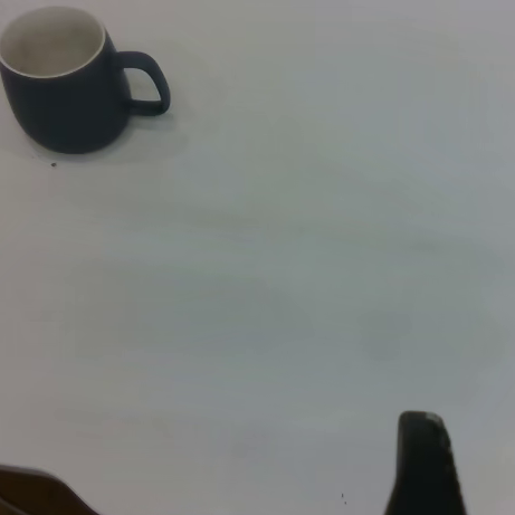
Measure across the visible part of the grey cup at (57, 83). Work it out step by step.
Actual span ≈ 9.9 cm
Opposite edges: (12, 110), (115, 50)
Span in pixels = √((115 − 12)² + (110 − 50)²) = 119 px
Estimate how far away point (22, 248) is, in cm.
53.3
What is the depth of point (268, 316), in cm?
51.2
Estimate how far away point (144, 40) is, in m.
0.640
